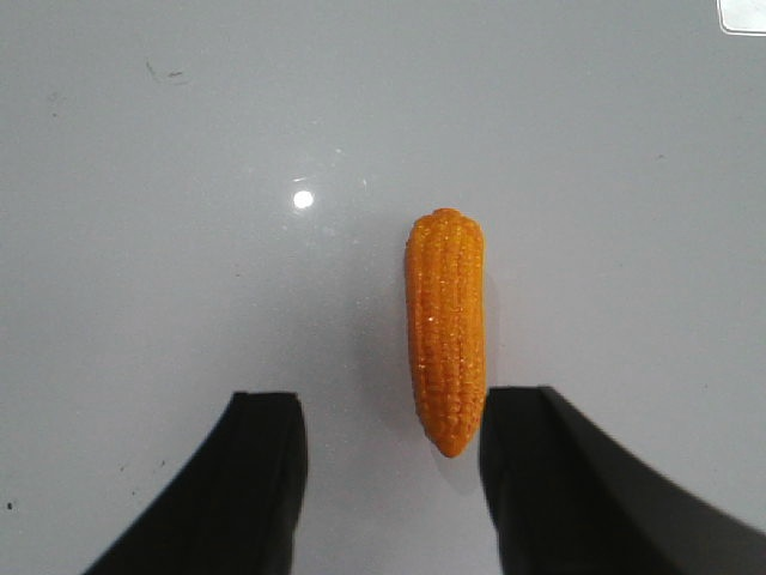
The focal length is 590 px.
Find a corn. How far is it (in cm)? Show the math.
Location: (445, 244)
Opposite edges: (443, 208), (448, 456)
Size in the image = √((448 - 443)² + (456 - 208)²) = 248 px
Actual size ≈ 13.7 cm
Distance = focal length × actual size / size in the image = 590 × 13.7 / 248 = 32.6 cm
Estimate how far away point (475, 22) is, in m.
0.445
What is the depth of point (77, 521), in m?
0.328
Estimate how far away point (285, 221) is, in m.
0.391
